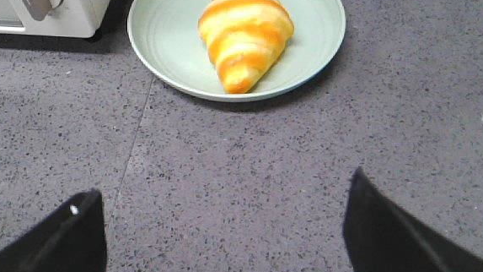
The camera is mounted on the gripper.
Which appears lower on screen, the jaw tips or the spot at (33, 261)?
The spot at (33, 261).
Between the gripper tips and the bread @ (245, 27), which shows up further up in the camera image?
The bread @ (245, 27).
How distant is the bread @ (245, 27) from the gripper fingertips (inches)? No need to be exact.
10 inches.
